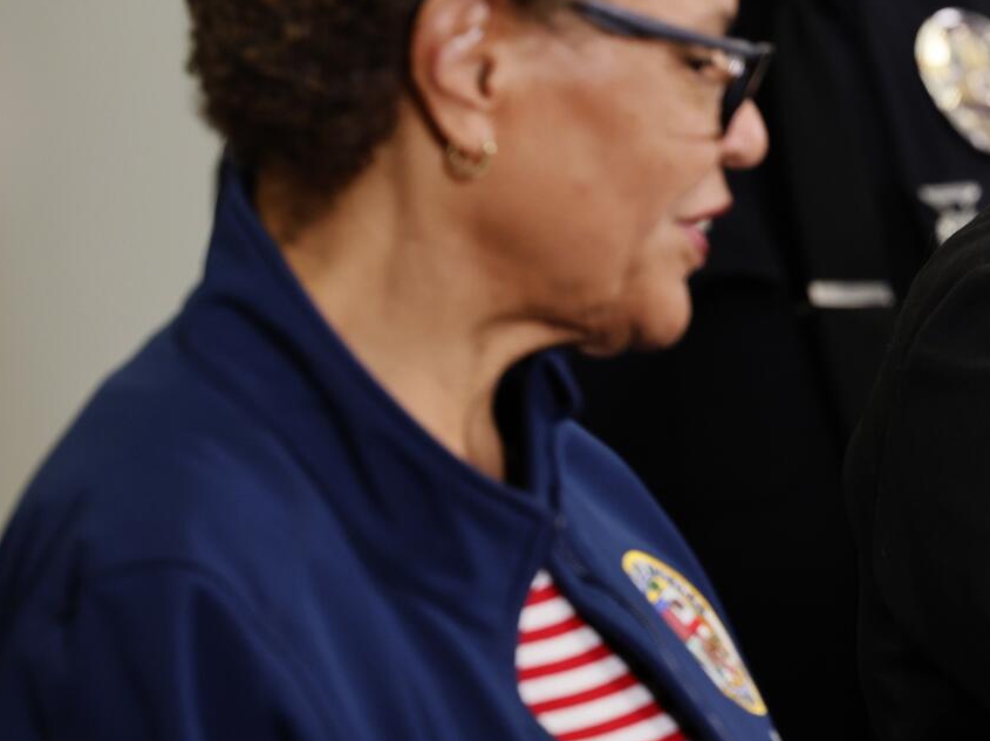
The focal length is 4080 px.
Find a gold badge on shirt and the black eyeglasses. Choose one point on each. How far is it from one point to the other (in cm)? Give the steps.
Gold badge on shirt: pixel (695, 626), depth ≈ 175.6 cm
Black eyeglasses: pixel (711, 48), depth ≈ 165.7 cm
Offset across the image ≈ 24.7 cm
Depth offset = 175.6 − 165.7 = 9.9 cm
Total distance = √(offset across the image² + depth offset²) = √(24.7² + 9.9²) = 26.6 cm
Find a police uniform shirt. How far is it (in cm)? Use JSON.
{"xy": [826, 273], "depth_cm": 208.1}
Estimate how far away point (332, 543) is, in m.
1.558
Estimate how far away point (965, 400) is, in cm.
148.3
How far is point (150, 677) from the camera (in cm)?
147.8
